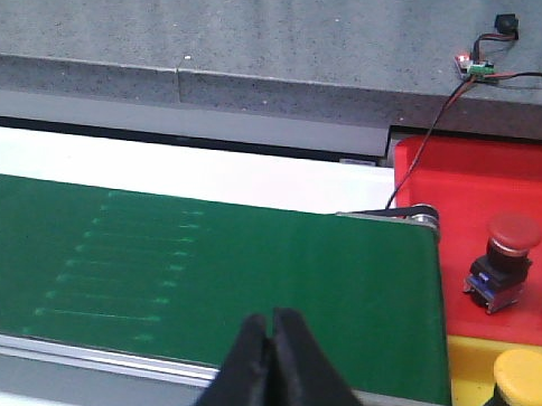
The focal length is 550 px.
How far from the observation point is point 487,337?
389 millimetres

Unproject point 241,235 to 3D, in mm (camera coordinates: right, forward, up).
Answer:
(-22, 406, -24)

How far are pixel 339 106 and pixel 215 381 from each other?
490 mm

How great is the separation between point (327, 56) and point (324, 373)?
534mm

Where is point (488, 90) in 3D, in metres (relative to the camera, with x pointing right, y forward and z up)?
(0.207, 0.530, 0.107)

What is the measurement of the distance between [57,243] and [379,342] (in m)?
0.235

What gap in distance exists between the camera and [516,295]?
0.436m

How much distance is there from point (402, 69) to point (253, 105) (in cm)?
15.5

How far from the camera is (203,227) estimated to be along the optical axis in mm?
412

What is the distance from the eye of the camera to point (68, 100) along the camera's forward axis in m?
0.614

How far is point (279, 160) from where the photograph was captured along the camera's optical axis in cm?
60.7

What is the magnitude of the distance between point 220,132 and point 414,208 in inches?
10.23

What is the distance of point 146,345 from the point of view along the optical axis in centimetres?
33.2

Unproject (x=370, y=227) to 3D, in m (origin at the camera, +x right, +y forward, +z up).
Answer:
(0.074, 0.415, -0.019)

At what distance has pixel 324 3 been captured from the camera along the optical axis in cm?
70.2

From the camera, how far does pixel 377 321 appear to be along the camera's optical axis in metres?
0.349

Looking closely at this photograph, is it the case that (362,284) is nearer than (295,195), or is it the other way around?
(362,284)

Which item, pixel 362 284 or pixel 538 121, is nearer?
pixel 362 284

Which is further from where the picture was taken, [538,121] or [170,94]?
[170,94]

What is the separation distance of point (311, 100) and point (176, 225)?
8.45 inches

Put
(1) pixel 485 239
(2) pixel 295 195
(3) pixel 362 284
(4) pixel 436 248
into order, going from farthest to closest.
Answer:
(2) pixel 295 195 > (1) pixel 485 239 > (4) pixel 436 248 > (3) pixel 362 284

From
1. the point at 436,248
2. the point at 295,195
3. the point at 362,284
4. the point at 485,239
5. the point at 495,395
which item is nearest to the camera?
the point at 495,395

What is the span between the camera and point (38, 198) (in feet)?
1.435
